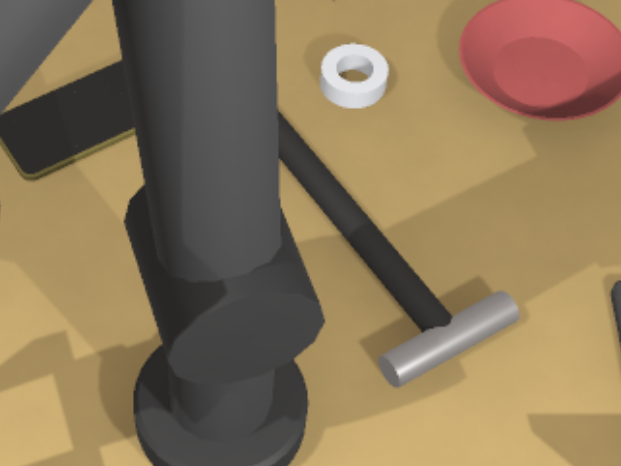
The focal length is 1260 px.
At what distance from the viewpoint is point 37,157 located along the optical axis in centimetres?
104.0

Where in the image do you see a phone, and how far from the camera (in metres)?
[66,122], 1.063 metres

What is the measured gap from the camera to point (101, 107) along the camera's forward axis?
1.075 meters

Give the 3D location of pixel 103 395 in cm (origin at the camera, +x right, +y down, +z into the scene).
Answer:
(-15.4, 12.1, 92.3)

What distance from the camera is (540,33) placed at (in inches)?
45.52

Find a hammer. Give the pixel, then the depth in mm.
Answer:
[395,273], 975 mm

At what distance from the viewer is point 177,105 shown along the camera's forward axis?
22.82 inches

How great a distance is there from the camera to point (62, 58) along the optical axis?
1.116m

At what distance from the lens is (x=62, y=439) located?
0.900 meters

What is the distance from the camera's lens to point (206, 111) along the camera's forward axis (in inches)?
22.89

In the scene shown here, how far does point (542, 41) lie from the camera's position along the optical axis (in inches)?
45.39

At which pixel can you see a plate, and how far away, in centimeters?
(546,57), 114.2 centimeters
